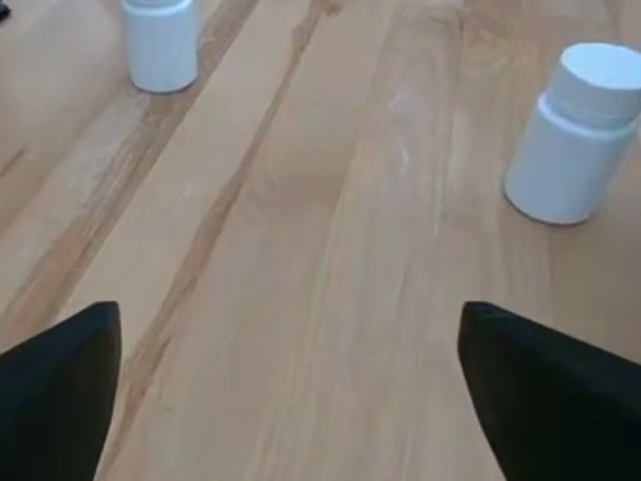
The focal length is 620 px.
Q1. the bottle at [579, 133], width
Give it in cm.
A1. Around 3.8 cm.

Q2. Estimate the physical length of the bottle at [579, 133] from the picture. Give it in cm.
A2. Around 7.8 cm.

Q3. The white cap at [606, 76] — depth (cm)?
A3. Around 23.4 cm.

